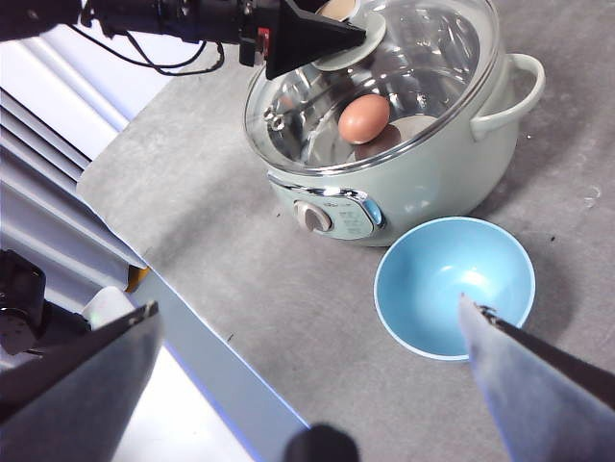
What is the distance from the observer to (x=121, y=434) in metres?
0.108

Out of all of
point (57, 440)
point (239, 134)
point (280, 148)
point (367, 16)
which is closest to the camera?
point (57, 440)

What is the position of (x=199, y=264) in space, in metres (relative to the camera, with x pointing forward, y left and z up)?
(0.552, 0.148, -0.044)

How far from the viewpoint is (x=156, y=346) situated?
123 millimetres

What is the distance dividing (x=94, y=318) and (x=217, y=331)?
22.3 centimetres

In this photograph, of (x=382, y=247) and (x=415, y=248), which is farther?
(x=382, y=247)

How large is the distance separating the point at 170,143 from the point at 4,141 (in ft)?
2.862

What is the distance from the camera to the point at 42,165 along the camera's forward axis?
1.393 meters

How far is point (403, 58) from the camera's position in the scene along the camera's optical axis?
18.02 inches

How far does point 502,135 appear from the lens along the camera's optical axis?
0.360 m

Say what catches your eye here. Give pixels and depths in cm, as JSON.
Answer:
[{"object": "brown egg", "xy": [364, 118], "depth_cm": 43.6}, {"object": "plate", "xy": [390, 289], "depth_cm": 37.8}, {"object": "steamer", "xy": [422, 192], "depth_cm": 35.5}]

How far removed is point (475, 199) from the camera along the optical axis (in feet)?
1.268

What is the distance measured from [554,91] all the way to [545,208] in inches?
5.67

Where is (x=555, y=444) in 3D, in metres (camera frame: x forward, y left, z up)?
(0.091, -0.051, -0.045)

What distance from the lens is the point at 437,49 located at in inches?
16.91

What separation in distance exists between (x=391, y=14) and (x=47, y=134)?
1.275 m

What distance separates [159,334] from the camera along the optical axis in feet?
0.413

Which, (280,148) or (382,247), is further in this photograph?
(382,247)
